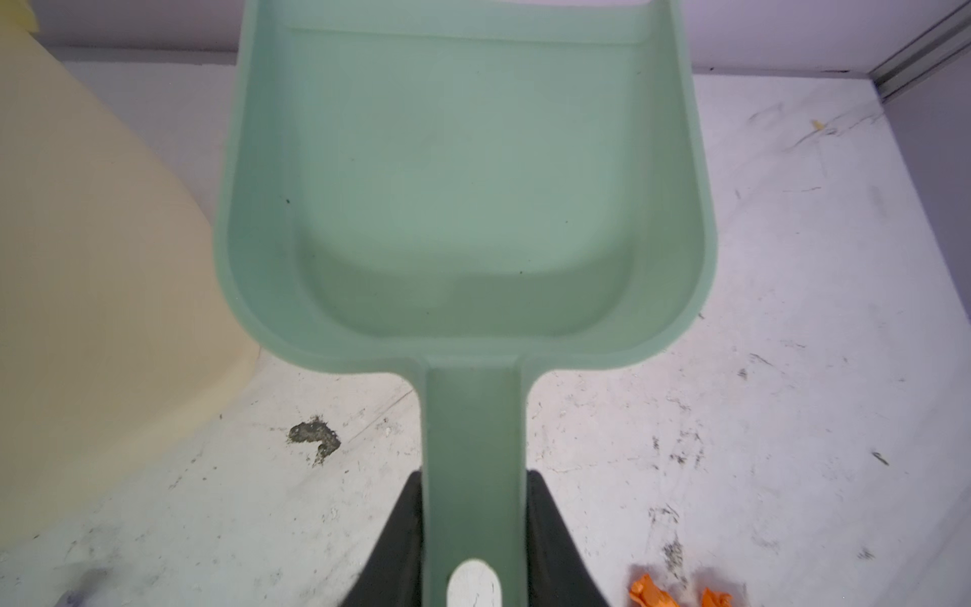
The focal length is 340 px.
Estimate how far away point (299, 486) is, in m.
0.21
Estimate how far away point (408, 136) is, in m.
0.13
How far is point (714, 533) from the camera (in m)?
0.24
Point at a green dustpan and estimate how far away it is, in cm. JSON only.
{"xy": [467, 226], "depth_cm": 12.3}
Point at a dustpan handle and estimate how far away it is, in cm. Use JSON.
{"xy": [473, 399], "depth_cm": 8.4}
